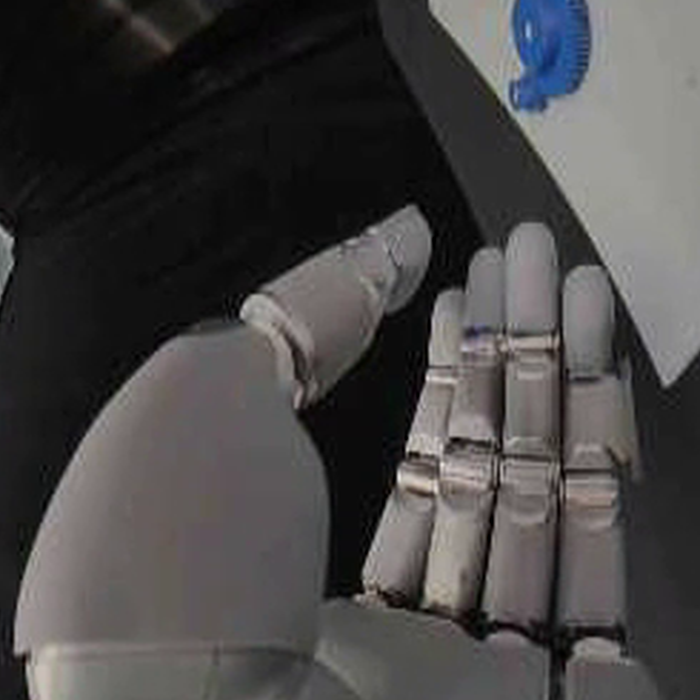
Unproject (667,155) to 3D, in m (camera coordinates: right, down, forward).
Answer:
(0.133, -0.068, 0.126)

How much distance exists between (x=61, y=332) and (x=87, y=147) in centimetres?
73.8

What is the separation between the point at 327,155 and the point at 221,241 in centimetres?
37.2

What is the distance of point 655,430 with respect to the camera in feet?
0.61

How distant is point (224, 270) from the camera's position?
105.4 cm

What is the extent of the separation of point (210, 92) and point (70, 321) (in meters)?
0.89

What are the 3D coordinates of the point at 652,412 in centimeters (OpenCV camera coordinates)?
(17.7, 2.7, 18.7)

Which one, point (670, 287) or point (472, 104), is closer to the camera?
point (670, 287)

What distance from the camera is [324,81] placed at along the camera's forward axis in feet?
4.13

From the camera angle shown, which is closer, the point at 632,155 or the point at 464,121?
the point at 632,155

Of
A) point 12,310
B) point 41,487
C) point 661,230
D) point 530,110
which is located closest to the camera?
point 661,230

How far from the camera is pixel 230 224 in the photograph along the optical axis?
3.668 ft

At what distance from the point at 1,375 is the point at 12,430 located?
0.952 feet

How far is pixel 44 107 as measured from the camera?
1158 millimetres

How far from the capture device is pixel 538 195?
0.30 meters

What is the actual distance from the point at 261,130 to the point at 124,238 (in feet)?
1.94

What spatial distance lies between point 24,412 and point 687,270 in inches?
64.55

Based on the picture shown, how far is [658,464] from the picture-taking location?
18.4cm

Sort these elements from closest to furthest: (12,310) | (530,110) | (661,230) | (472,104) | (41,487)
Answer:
(661,230) → (530,110) → (472,104) → (41,487) → (12,310)

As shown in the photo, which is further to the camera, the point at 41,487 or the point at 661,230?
the point at 41,487

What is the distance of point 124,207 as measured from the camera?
136.3cm

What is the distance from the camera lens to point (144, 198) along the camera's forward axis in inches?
52.49

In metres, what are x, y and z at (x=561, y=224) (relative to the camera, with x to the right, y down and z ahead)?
(0.159, -0.078, 0.265)
